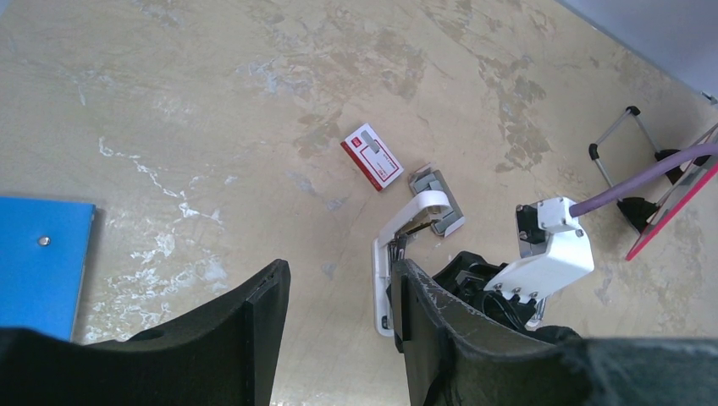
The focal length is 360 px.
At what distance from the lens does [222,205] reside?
348mm

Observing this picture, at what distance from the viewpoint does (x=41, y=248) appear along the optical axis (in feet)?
0.906

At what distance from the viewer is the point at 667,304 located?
58.0cm

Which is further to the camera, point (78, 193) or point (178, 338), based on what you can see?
point (78, 193)

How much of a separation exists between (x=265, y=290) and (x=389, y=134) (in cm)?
34.9

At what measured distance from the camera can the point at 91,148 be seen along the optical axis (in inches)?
12.34

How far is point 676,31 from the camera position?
645 mm

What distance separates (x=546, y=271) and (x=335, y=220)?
21.4cm

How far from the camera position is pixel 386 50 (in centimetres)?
45.0

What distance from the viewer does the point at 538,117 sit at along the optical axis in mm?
535

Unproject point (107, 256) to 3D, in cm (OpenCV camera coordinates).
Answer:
(-21.8, 4.3, 30.5)

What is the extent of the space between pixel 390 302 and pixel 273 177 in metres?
0.175

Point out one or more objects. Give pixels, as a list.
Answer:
- stapler [385, 279]

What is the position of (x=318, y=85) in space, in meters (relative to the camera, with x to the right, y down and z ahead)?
(-0.051, -0.136, 0.407)

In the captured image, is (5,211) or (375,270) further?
(375,270)

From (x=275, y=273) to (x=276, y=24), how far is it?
14.28 inches

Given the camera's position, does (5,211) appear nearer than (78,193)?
Yes

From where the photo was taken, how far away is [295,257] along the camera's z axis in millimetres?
367
